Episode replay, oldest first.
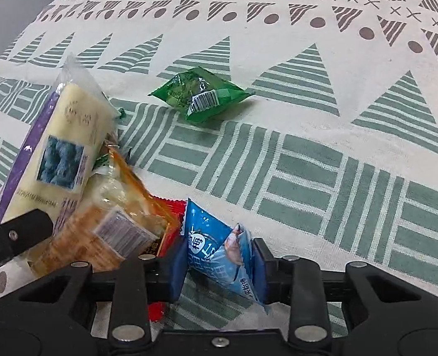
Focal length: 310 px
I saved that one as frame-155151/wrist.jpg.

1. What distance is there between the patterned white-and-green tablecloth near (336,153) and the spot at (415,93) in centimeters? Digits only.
8.6
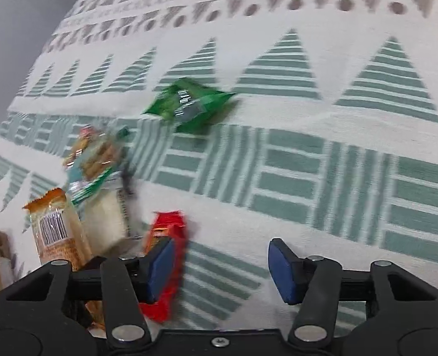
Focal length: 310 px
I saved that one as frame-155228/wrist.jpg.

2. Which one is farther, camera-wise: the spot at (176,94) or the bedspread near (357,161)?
spot at (176,94)
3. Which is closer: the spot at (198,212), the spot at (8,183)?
spot at (198,212)
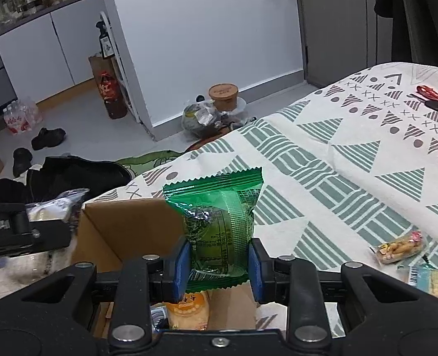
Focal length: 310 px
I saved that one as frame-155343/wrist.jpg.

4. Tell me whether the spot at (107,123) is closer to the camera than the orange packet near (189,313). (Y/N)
N
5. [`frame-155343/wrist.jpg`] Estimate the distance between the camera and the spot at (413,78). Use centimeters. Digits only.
50.7
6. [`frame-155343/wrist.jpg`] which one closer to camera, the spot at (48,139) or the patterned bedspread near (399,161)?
patterned bedspread near (399,161)
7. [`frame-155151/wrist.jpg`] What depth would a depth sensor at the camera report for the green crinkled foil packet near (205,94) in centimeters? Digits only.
19.0
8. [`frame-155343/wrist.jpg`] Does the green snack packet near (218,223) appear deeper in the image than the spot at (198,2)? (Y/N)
N
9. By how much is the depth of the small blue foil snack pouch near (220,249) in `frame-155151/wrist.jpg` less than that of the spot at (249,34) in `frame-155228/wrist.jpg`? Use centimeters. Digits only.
12.0
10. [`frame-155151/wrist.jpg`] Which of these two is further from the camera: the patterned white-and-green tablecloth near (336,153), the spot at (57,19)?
spot at (57,19)
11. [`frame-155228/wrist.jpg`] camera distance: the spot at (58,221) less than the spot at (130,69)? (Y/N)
Y
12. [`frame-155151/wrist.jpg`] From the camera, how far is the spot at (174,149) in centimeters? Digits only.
20.9
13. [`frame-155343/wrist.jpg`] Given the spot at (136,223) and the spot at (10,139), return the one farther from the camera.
spot at (10,139)
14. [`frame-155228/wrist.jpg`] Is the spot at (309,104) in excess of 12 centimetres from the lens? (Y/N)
Y
